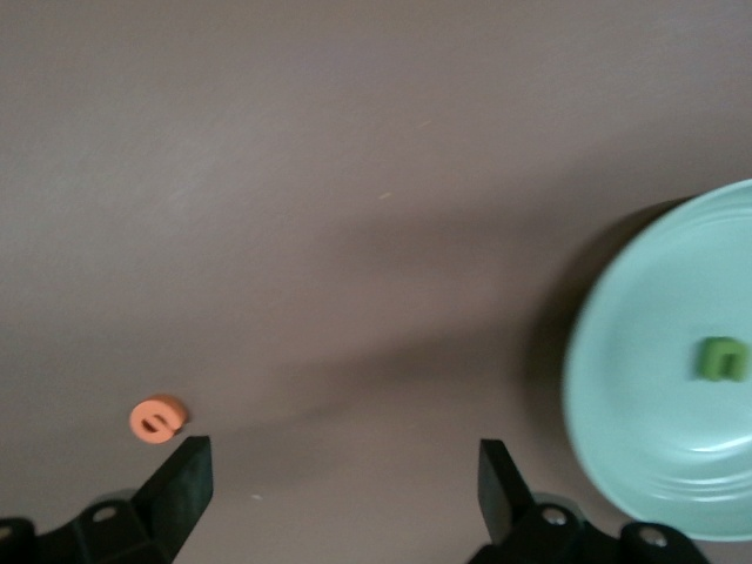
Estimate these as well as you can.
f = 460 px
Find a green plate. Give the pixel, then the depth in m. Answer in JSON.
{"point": [635, 401], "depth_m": 0.252}
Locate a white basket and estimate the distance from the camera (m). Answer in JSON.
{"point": null, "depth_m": null}
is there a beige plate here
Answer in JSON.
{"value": false}
